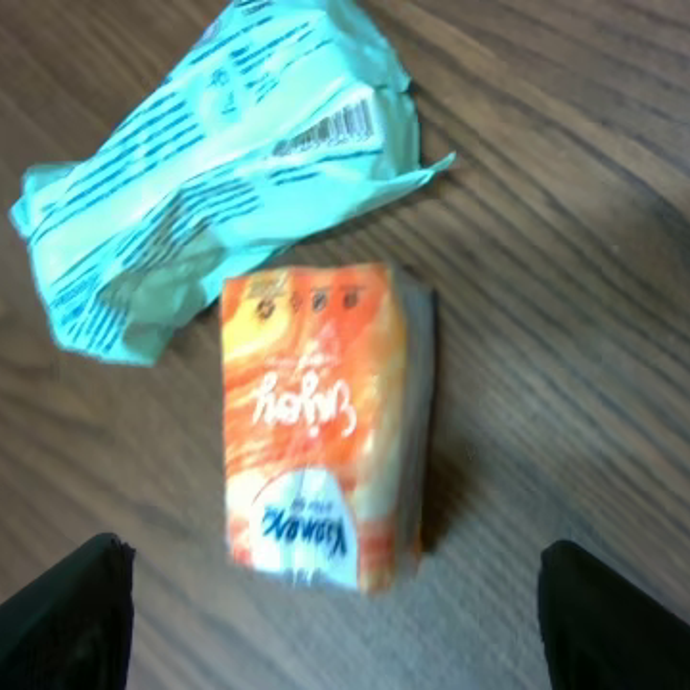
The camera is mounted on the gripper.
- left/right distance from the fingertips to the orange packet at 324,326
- 0.6 centimeters left
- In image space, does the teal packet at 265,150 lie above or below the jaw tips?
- above
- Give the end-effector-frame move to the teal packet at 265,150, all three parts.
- 2.1 centimeters left, then 5.1 centimeters up, then 8.3 centimeters forward
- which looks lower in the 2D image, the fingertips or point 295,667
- point 295,667
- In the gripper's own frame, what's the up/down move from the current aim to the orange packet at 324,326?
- 1.4 centimeters up
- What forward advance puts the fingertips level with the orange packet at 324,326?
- 6.2 centimeters
